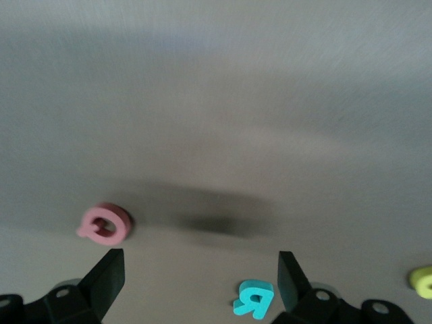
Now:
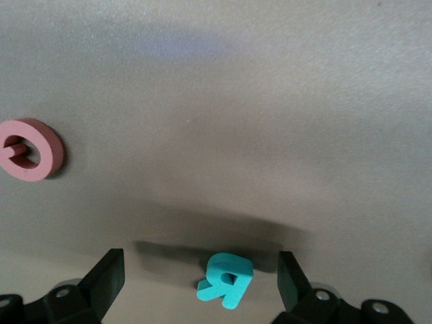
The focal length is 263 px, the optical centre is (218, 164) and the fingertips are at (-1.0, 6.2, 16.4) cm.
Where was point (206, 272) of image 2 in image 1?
[239, 294]
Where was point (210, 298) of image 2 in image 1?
[243, 312]
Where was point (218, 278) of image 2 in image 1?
[248, 298]
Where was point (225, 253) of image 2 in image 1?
[251, 280]
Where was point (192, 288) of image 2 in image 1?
[229, 305]
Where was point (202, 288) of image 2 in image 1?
[236, 306]
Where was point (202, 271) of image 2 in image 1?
[236, 293]
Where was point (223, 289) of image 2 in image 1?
[252, 306]
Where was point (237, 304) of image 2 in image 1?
[263, 315]
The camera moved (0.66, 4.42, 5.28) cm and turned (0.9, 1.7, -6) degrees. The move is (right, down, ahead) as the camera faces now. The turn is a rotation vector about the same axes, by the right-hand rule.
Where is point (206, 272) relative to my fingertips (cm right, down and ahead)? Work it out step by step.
Match in image 1: (239, 294)
Lens distortion: small
Without the rotation = (239, 294) rotated by (-0.9, -1.7, 6) degrees = (217, 300)
Parallax in y = 300 - 272 = 28 px
Pixels from centre = 300 - 164 = 136 px
Depth = (focal length × move down - pixels from centre × move ahead) / parallax = (263 × 4.42 - 136 × 5.28) / 28 = (1162.46 - 718.08) / 28 = 444.38 / 28 = 15.9 cm
Right of the camera = (x - centre x) × depth / focal length = (206 - 218) × 15.9 / 263 = -0.7 cm
Down from the camera = (y - centre y) × depth / focal length = (272 - 164) × 15.9 / 263 = 6.5 cm
Offset = (right, down, depth) - fingertips = (-0.7, 6.5, 15.9) - (-1.0, 6.2, 16.4) = (0.3, 0.3, -0.5) cm
Is that point where the fingertips would close? yes
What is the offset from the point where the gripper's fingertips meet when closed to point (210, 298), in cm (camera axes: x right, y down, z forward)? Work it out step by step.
Match in image 1: (243, 312)
Lens distortion: small
Without the rotation = (243, 312) rotated by (-0.9, -1.7, 6) degrees = (219, 319)
Parallax in y = 319 - 298 = 21 px
Pixels from centre = 319 - 164 = 155 px
Depth = (focal length × move down - pixels from centre × move ahead) / parallax = (263 × 4.42 - 155 × 5.28) / 21 = (1162.46 - 818.4) / 21 = 344.06 / 21 = 16.4 cm
Right of the camera = (x - centre x) × depth / focal length = (210 - 218) × 16.4 / 263 = -0.5 cm
Down from the camera = (y - centre y) × depth / focal length = (298 - 164) × 16.4 / 263 = 8.4 cm
Offset = (right, down, depth) - fingertips = (-0.5, 8.4, 16.4) - (-1.0, 6.2, 16.4) = (0.5, 2.2, 0.0) cm
Is that point where the fingertips would close? no
